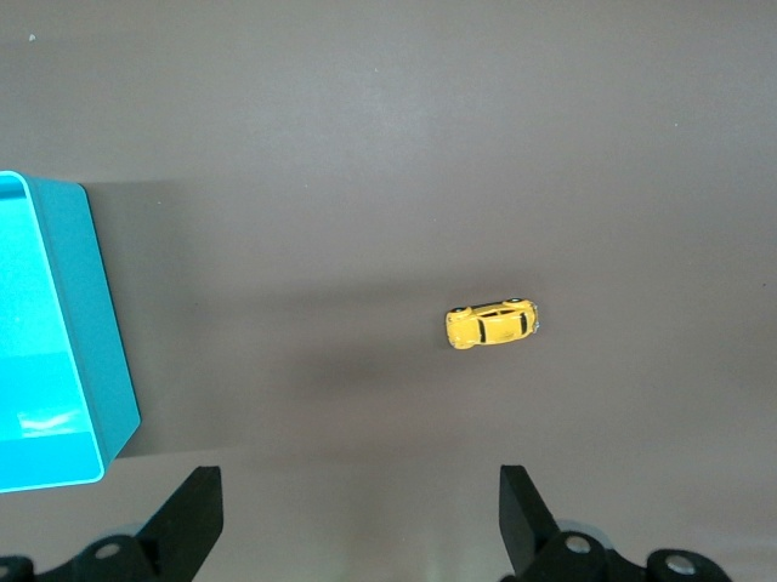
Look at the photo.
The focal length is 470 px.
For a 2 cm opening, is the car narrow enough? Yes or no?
No.
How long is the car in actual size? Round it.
11 cm.
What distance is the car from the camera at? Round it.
53 cm.
